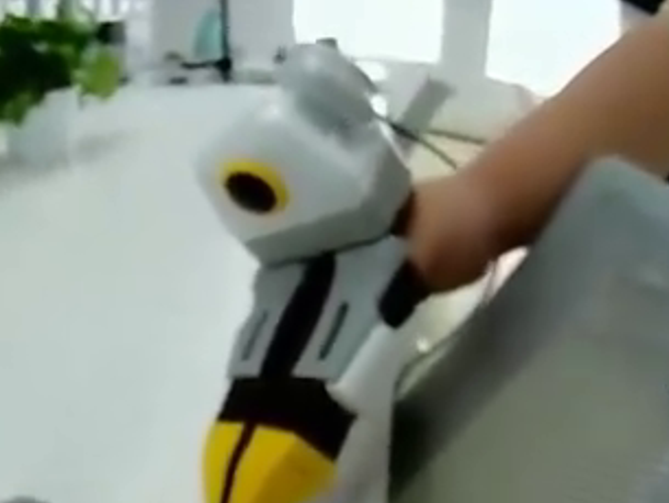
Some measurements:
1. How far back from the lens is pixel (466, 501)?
Roughly 22.0 cm from the viewpoint.
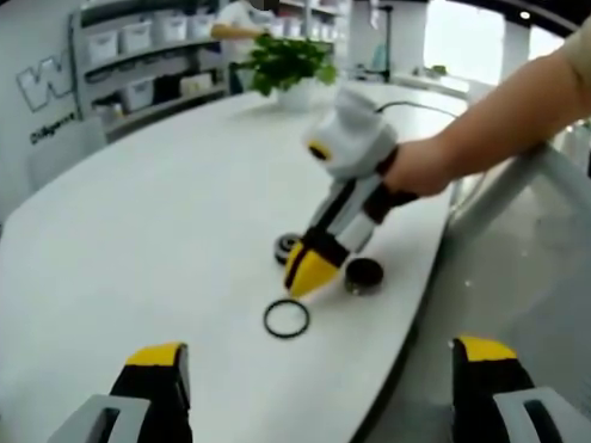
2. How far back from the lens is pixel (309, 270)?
Roughly 22.4 cm from the viewpoint.
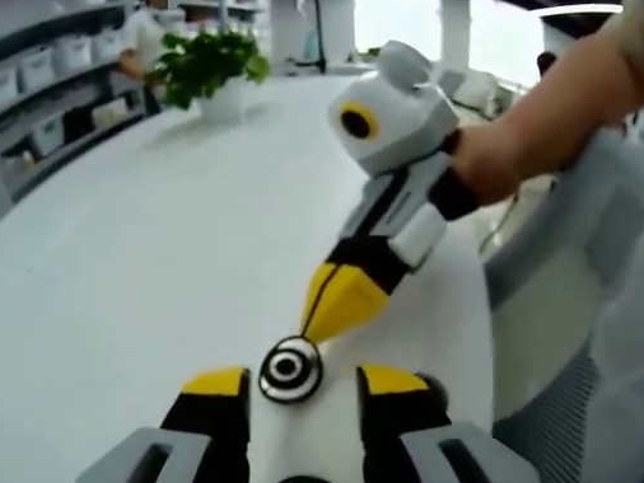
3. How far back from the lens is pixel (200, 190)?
Roughly 37.4 cm from the viewpoint.
